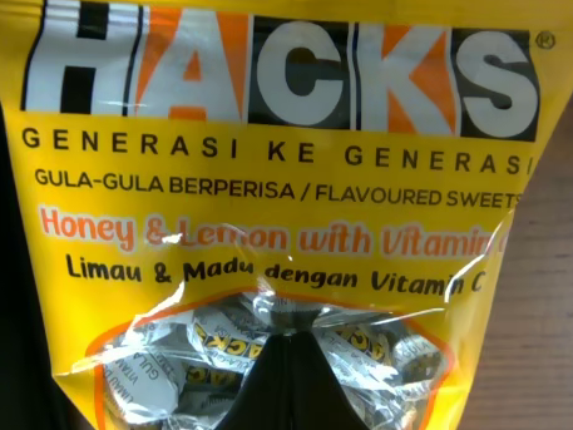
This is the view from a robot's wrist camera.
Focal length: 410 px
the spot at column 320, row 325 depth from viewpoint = 8.2 centimetres
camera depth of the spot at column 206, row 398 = 8.9 centimetres
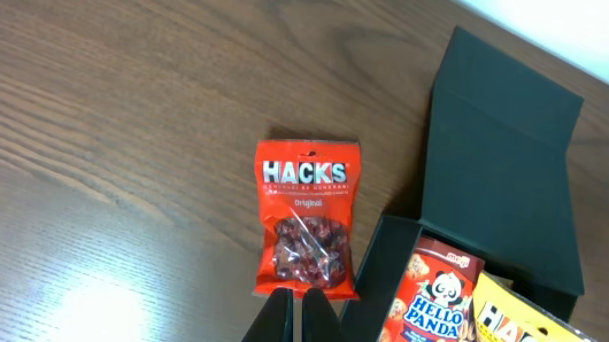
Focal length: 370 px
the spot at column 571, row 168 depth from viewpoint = 48.0 centimetres
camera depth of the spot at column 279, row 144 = 36.9 centimetres
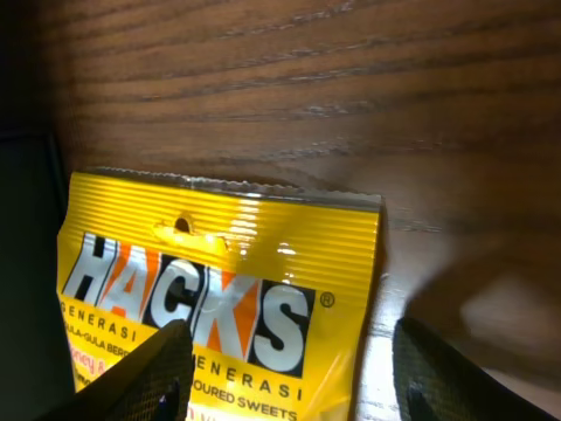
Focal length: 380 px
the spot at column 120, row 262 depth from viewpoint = 12.2 centimetres
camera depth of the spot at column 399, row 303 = 9.3 centimetres
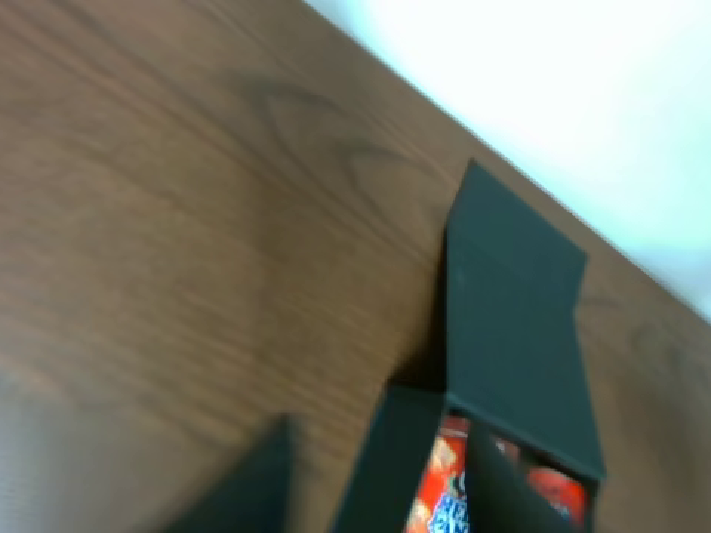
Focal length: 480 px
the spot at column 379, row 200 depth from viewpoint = 42.6 centimetres
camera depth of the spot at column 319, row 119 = 40.4 centimetres
